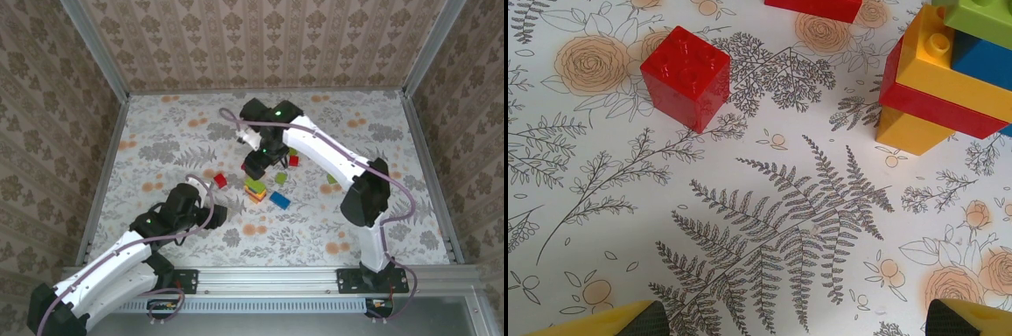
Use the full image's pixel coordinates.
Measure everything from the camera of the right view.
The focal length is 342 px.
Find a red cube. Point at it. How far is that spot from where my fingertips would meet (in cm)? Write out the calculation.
Where the fingertips would meet: pixel (797, 315), depth ≈ 9.4 cm
Red cube: pixel (686, 75), depth ≈ 16.4 cm
Forward = object depth − fingertip depth = 16.4 − 9.4 = 7.0 cm
Right of the fingertips ≈ -5.2 cm
Down from the fingertips ≈ -9.0 cm
Distance = √(forward² + right² + down²) = √(7.0² + (-5.2)² + (-9.0)²) = 12.5 cm
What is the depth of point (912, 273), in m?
0.200
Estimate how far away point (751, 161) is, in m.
0.200
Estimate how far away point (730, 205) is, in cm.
19.0
